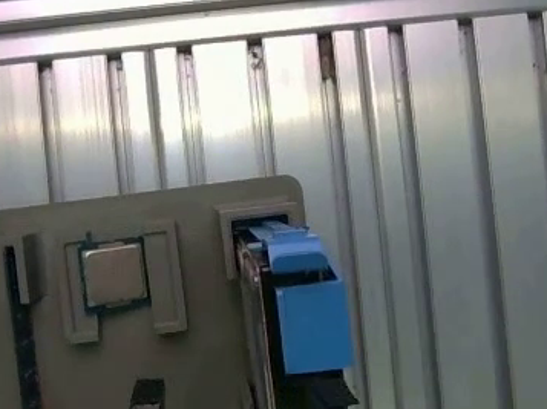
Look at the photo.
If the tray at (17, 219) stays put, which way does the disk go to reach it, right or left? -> left
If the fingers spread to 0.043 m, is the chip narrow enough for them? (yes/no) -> Yes.
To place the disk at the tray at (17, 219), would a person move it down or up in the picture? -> up
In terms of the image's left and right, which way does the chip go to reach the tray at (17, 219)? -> left
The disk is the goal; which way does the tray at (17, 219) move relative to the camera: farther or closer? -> closer
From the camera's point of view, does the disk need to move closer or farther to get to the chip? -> farther
